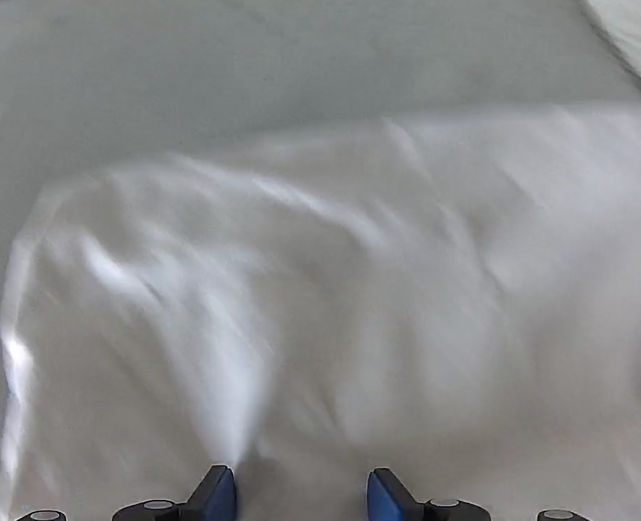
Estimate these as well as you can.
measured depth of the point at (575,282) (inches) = 8
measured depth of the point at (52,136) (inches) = 11
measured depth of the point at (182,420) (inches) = 6
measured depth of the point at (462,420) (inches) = 7
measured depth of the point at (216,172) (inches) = 9
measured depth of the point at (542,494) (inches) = 6
